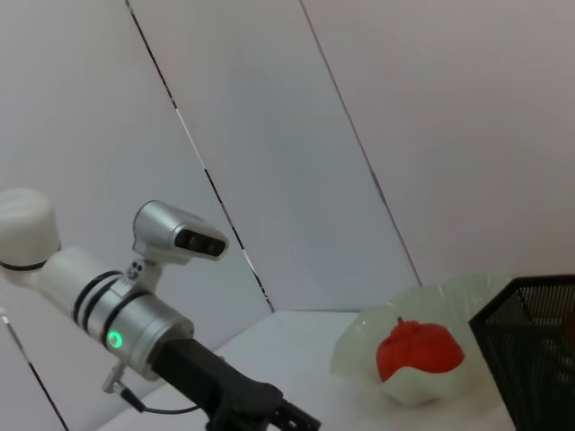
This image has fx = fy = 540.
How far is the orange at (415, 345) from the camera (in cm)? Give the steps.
Real size ≈ 8.1 cm
Edge pixels: (375, 351), (455, 340)
Size in the image = √((455 - 375)² + (351 - 340)²) = 81 px
Distance from the camera = focal length × real size / size in the image = 540 × 8.1 / 81 = 54.0 cm
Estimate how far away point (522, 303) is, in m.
0.438
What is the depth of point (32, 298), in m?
0.853
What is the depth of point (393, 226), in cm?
71.0
